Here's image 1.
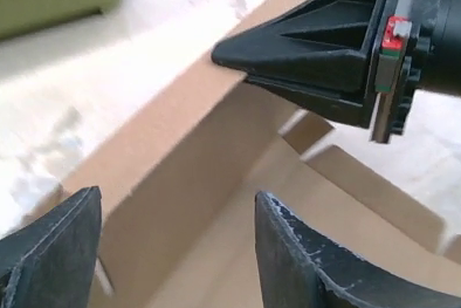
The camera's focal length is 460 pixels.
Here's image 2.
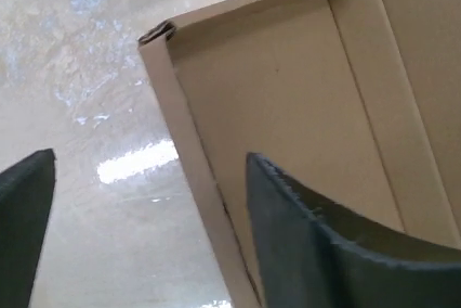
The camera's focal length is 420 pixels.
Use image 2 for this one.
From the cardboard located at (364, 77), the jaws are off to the left as seen in the photo.
